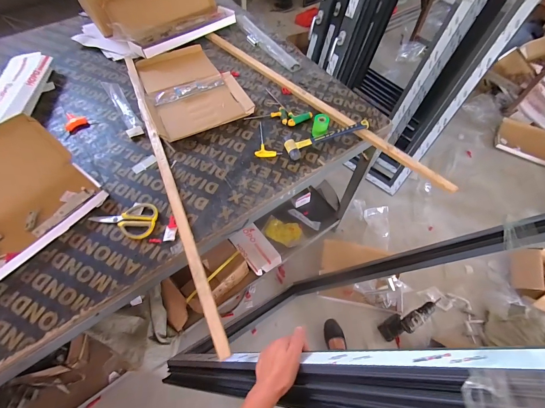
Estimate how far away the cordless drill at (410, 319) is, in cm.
120.0
